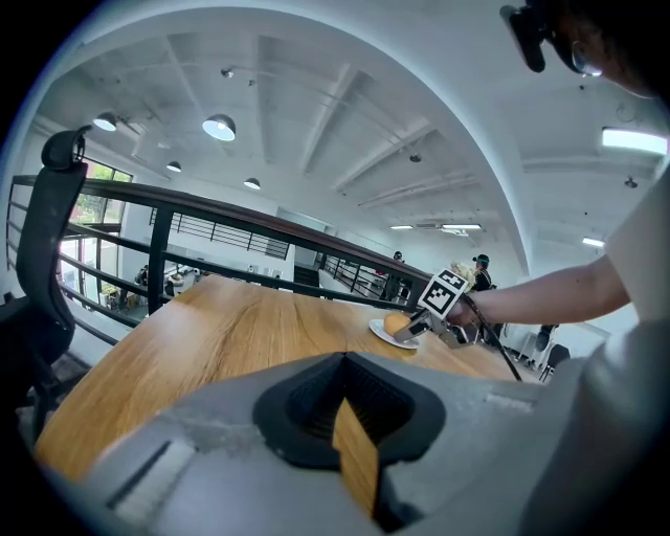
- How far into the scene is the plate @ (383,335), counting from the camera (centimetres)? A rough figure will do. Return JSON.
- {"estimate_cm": 39}
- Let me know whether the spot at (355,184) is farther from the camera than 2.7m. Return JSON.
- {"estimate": true}
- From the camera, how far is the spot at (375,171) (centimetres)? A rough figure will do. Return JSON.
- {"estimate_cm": 337}
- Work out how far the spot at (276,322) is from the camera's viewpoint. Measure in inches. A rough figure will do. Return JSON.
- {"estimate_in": 12}
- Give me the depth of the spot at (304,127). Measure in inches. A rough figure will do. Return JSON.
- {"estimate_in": 102}
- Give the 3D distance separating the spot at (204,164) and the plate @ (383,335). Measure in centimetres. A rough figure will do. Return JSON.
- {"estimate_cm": 595}
